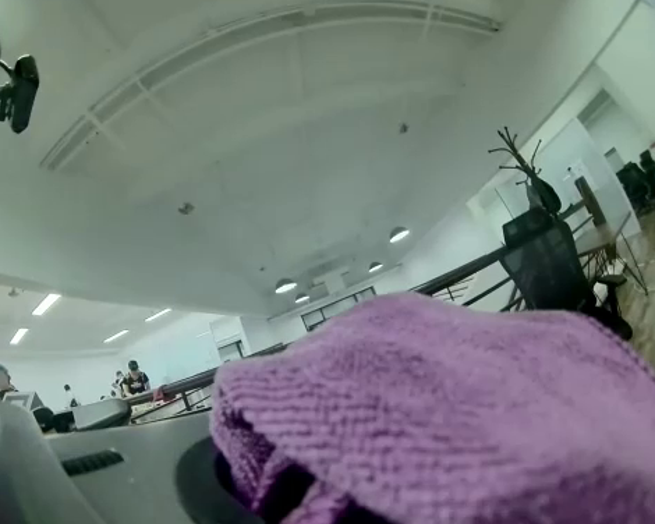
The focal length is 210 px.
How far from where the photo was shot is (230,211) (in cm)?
332.3

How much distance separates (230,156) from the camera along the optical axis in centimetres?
253.4

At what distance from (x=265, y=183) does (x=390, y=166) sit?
239.5 cm

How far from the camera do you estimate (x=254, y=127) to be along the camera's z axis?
7.684 feet

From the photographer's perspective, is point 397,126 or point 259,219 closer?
point 397,126

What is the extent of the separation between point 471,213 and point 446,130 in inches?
74.03

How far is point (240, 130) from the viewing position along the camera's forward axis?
7.522 ft

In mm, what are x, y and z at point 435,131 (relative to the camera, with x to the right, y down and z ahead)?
(1975, -2411, 3413)

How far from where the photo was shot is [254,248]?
14.727 ft

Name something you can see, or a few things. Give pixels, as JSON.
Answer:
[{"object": "cloth", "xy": [477, 425]}]

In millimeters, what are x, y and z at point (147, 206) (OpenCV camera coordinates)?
(-2518, -861, 2375)

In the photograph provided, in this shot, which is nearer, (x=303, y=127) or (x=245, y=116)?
(x=245, y=116)

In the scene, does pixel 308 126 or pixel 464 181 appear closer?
pixel 308 126

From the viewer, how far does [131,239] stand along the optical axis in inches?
87.12

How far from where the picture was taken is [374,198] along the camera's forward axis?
15.311 ft

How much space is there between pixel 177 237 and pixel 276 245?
2204 mm

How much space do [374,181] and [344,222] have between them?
4.045 feet

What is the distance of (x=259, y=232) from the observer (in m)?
4.107
